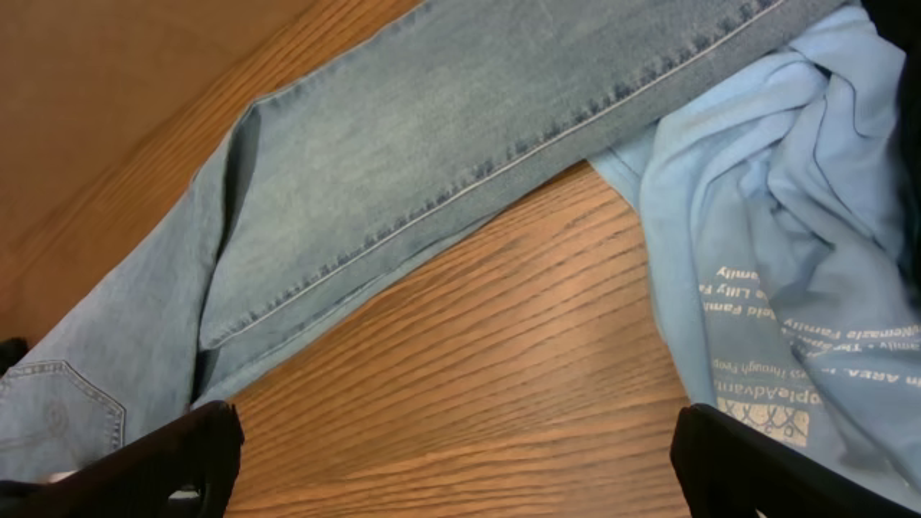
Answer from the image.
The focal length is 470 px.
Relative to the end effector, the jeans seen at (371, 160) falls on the left.
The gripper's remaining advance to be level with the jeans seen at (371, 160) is 0.29 meters.
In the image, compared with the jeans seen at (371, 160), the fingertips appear lower.
